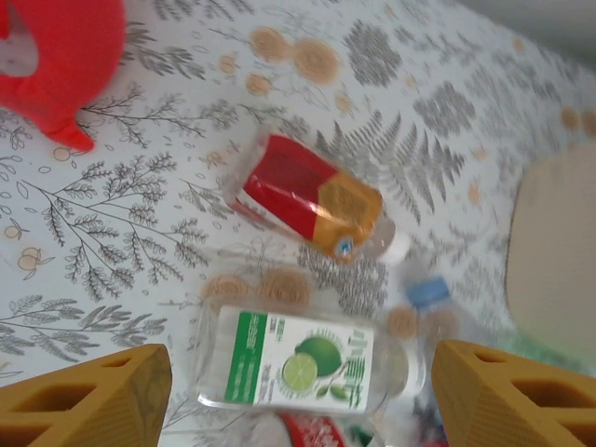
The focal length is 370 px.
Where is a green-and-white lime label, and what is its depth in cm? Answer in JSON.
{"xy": [303, 361], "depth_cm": 22.6}
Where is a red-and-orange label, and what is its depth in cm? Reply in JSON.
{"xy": [307, 197], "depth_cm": 22.3}
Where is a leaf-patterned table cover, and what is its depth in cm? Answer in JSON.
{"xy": [122, 224], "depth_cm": 23.8}
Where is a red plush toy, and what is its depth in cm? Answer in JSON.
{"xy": [65, 56], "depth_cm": 20.9}
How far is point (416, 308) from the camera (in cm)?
30.3
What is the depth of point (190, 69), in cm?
26.9
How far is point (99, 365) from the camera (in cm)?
7.8
